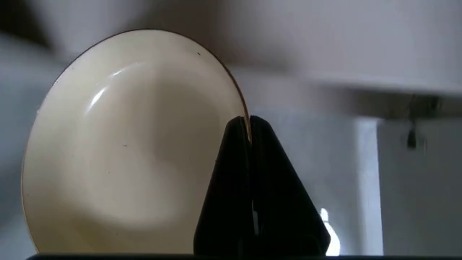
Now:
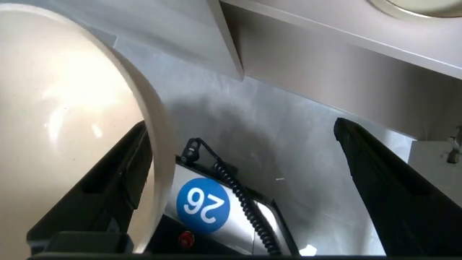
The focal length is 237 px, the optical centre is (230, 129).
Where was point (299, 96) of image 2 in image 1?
[254, 103]
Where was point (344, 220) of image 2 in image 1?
[333, 219]
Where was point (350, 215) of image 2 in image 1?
[338, 213]
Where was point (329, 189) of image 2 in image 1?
[309, 191]
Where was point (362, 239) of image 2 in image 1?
[356, 234]
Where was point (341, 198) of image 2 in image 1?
[324, 198]
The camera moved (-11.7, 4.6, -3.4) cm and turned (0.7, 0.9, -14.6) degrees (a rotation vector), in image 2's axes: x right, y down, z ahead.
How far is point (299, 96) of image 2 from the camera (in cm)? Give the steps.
Match in image 1: (254, 103)
Lens distortion: small
Corrected for the turn = (254, 103) rotated by (-0.7, -0.9, 14.6) degrees = (256, 112)
Parallax in x = 256 - 299 = -43 px
Pixels from centre = 256 - 230 = 26 px
Depth = (focal length * move right - pixels from centre * move ahead) / parallax = (237 * (-11.7) - 26 * (-3.4)) / (-43) = (-2772.9 - (-88.4)) / (-43) = -2684.5 / (-43) = 62.4 cm
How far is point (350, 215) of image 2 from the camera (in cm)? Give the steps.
Match in image 1: (338, 213)
Lens distortion: small
Corrected for the turn = (338, 213) rotated by (-0.7, -0.9, 14.6) degrees = (309, 240)
Parallax in x = 309 - 350 = -41 px
Pixels from centre = 309 - 230 = 79 px
Depth = (focal length * move right - pixels from centre * move ahead) / parallax = (237 * (-11.7) - 79 * (-3.4)) / (-41) = (-2772.9 - (-268.6)) / (-41) = -2504.3 / (-41) = 61.1 cm
